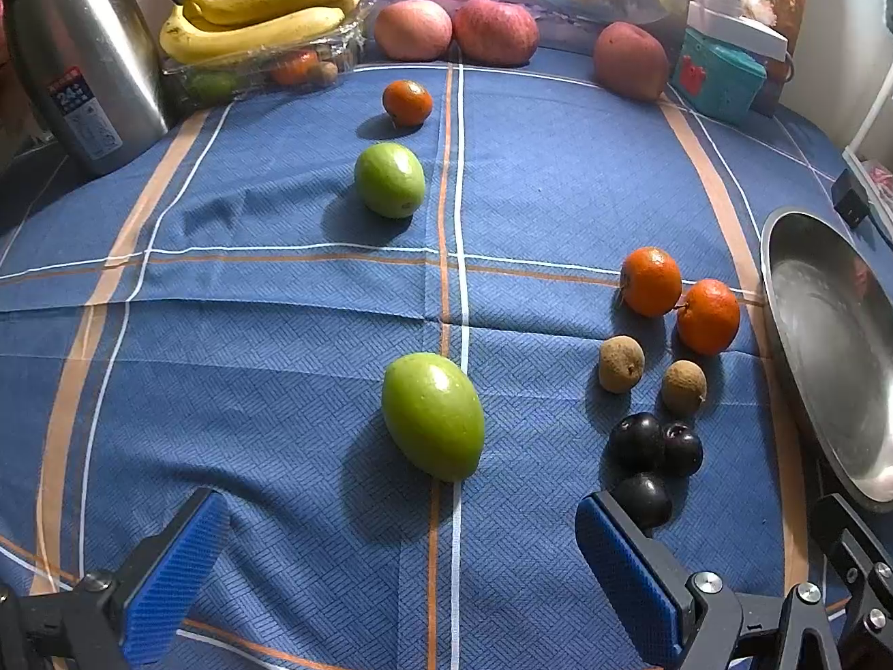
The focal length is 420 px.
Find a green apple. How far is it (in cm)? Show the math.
Location: (431, 404)
Endpoints: (413, 353), (455, 481)
Size in the image = sqrt((455 - 413)**2 + (481 - 353)**2) = 135 px
Actual size ~ 5.4 cm
Depth = focal length * actual size / size in the image = 420 * 5.4 / 135 = 16.8 cm
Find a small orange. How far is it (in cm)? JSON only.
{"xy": [707, 324], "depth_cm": 16.7}
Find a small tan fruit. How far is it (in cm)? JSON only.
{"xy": [620, 354], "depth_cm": 17.1}
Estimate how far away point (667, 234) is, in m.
0.218
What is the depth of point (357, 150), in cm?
26.1
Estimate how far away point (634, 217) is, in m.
0.225
